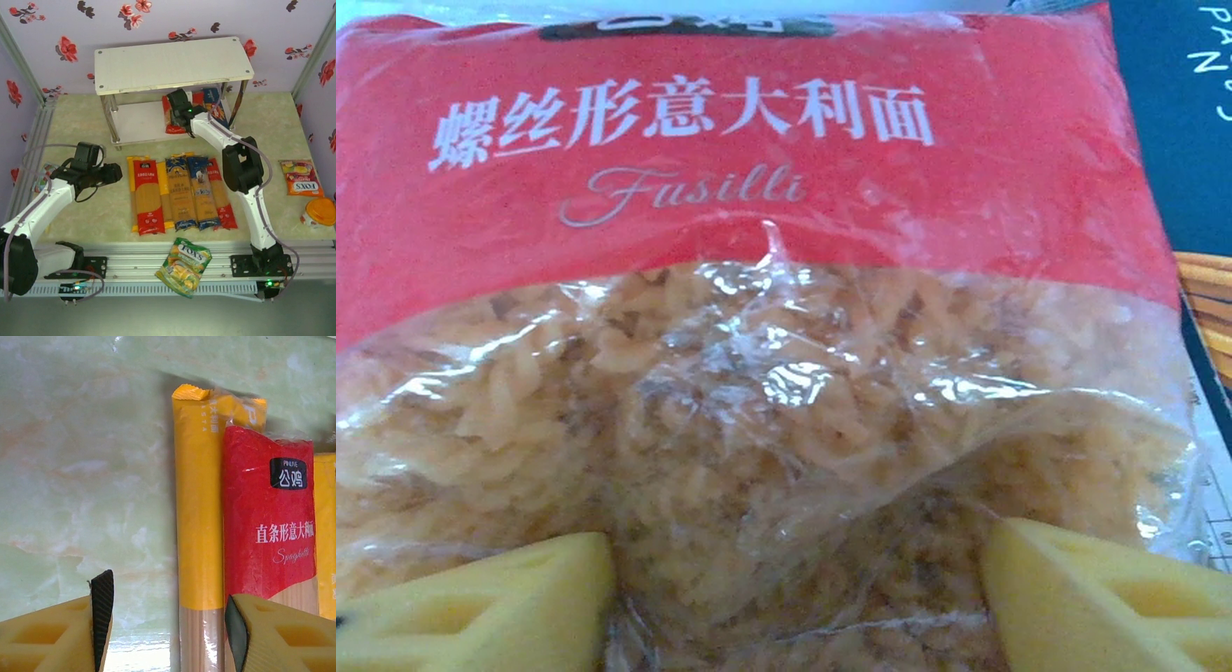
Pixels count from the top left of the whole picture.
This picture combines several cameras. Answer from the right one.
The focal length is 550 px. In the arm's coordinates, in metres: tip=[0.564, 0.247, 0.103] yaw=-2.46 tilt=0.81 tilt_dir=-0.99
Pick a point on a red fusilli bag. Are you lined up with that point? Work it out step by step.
Red fusilli bag: pixel (757, 280)
Going straight down, the gripper lands at: (797, 550)
Error right in the image ≈ -0.009 m
Error up in the image ≈ 0.035 m
Image right, in the arm's axes = (cos(yaw), sin(yaw)) = (cos(-2.46), sin(-2.46)) = (-0.777, -0.630)
Image up, in the arm's axes = (-sin(yaw), cos(yaw)) = (0.630, -0.777)
Move = error right * image right + error up * image up = -0.009 * (-0.777, -0.630) + 0.035 * (0.630, -0.777) = (0.029, -0.022) m
Target = tip + move = (0.564, 0.247) + (0.029, -0.022) = (0.593, 0.225) m
Length of the move = sqrt(0.029^2 + (-0.022)^2) = 0.036 m
Lined up (within 0.02 m)? 0.036 >= 0.02, so no
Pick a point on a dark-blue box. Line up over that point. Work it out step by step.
Dark-blue box: pixel (1176, 112)
Going straight down, the gripper lands at: (797, 550)
Error right in the image ≈ 0.087 m
Error up in the image ≈ 0.090 m
Image right, in the arm's axes = (cos(yaw), sin(yaw)) = (cos(-2.46), sin(-2.46)) = (-0.777, -0.630)
Image up, in the arm's axes = (-sin(yaw), cos(yaw)) = (0.630, -0.777)
Move = error right * image right + error up * image up = 0.087 * (-0.777, -0.630) + 0.090 * (0.630, -0.777) = (-0.011, -0.125) m
Target = tip + move = (0.564, 0.247) + (-0.011, -0.125) = (0.553, 0.122) m
Length of the move = sqrt((-0.011)^2 + (-0.125)^2) = 0.125 m
Lined up before the move (within 0.02 m)? 0.125 >= 0.02, so no
